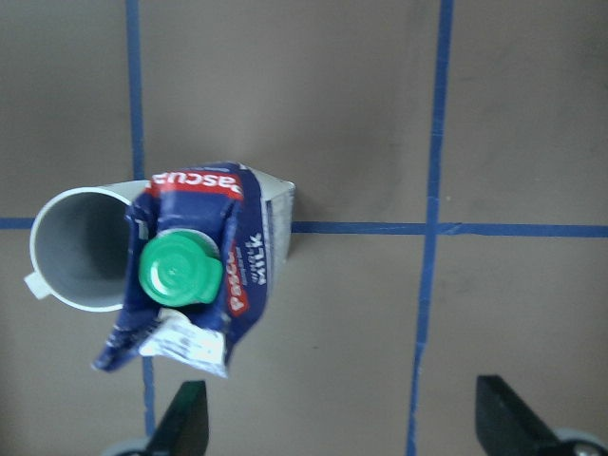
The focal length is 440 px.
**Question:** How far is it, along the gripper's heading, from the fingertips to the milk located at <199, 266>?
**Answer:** 2.2cm

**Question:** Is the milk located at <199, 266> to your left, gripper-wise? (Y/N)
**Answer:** Y

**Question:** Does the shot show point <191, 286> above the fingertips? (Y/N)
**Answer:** Y

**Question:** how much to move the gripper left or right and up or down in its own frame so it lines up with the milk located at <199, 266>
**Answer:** 5.5cm left; 4.0cm up

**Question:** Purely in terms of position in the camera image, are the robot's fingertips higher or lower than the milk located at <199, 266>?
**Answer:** lower

